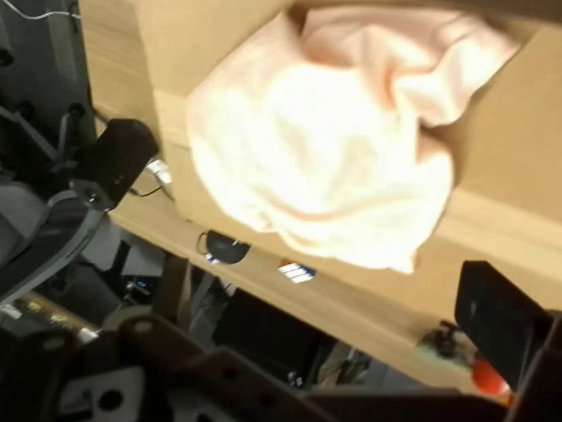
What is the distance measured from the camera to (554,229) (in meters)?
0.409

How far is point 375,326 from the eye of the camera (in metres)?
1.245

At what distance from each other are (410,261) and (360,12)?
0.868ft

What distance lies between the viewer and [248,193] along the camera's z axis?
40.1 cm

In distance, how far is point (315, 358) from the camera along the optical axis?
2.455 meters

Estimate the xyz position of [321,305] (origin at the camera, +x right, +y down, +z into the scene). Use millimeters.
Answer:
(98, 237, 1275)

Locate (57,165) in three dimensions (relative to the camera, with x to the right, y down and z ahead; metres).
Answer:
(-1.183, -0.243, 2.549)

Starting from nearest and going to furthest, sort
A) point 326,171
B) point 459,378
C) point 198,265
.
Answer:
point 326,171, point 459,378, point 198,265

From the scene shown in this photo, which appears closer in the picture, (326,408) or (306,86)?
(326,408)

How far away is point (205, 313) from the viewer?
10.902 feet

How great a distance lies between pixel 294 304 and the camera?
4.358 ft

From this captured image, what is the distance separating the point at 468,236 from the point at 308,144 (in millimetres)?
187

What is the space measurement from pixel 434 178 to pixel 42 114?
8.606 feet

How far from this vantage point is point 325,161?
0.362 meters

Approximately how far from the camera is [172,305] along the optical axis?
0.412 feet

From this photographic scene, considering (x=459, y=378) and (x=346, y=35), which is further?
(x=459, y=378)

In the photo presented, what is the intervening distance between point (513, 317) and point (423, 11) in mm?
230

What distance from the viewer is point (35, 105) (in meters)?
2.524

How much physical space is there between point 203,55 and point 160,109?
9.7cm

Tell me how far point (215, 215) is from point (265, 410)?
52.3cm

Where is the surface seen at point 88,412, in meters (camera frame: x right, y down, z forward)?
(-0.042, 0.044, 0.106)

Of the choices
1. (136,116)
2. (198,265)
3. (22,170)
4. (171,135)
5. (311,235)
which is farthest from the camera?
(22,170)

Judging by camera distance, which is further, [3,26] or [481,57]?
[3,26]
